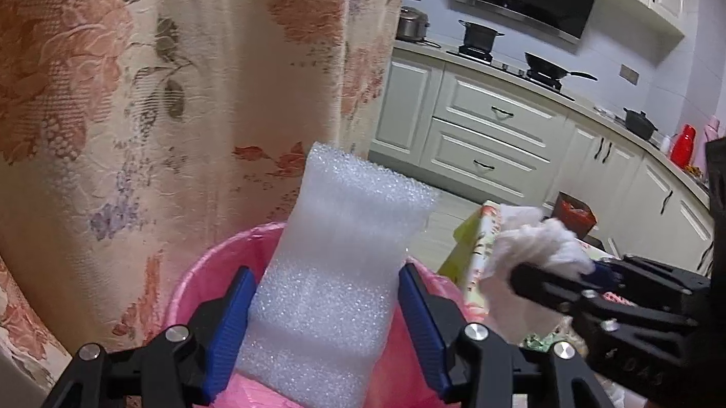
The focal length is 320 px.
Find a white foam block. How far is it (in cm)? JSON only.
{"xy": [321, 311], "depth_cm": 10.7}
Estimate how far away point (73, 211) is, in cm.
11.5
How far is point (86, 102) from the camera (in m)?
0.107
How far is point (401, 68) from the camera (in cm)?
162.3
